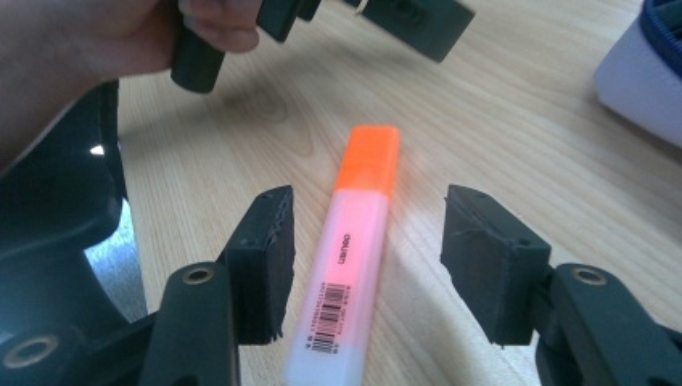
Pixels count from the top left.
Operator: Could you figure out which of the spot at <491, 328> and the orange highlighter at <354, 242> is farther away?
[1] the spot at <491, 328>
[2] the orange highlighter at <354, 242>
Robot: 2
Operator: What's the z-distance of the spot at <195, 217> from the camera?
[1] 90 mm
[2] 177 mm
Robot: 2
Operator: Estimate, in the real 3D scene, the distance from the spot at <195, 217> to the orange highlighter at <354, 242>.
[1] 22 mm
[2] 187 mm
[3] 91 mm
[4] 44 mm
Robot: 3
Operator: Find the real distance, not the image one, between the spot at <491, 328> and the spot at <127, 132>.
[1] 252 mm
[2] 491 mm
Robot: 1
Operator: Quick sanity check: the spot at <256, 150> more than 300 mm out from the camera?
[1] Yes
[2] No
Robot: 2
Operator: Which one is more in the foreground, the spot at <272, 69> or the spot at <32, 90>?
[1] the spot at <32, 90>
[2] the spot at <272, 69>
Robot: 1
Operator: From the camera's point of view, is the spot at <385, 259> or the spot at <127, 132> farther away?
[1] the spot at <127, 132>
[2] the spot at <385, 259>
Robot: 1
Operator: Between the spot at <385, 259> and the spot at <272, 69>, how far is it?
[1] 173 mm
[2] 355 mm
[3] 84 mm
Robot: 1
